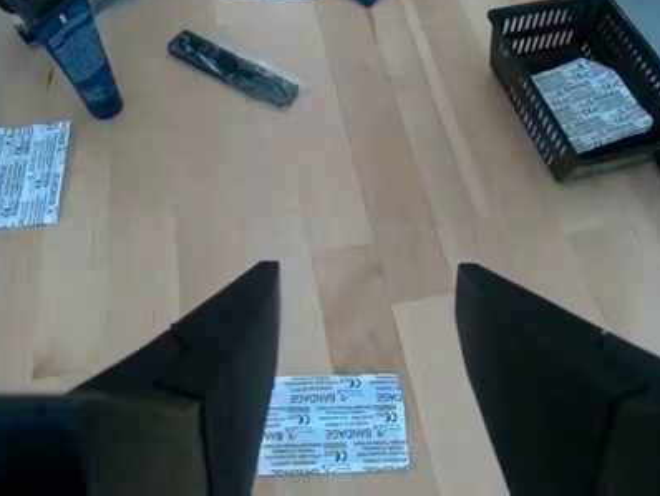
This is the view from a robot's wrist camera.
The three-part move needed to put the fingertips on the sachet seen at (334,422) is 0cm to the left, 19cm down and 16cm forward.
